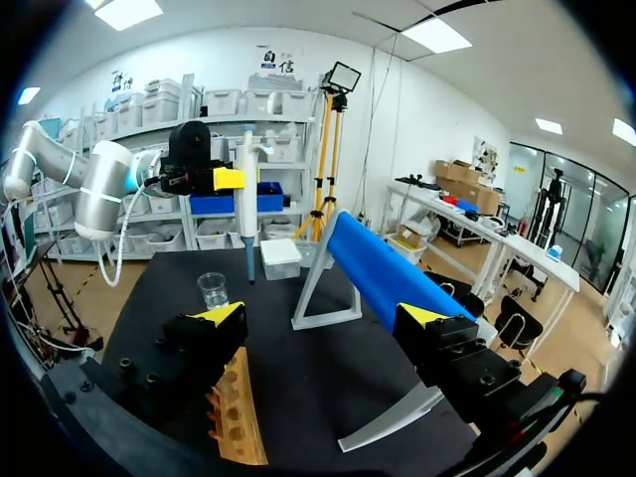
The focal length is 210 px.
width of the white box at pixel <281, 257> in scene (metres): 0.106
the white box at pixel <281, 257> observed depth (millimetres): 577
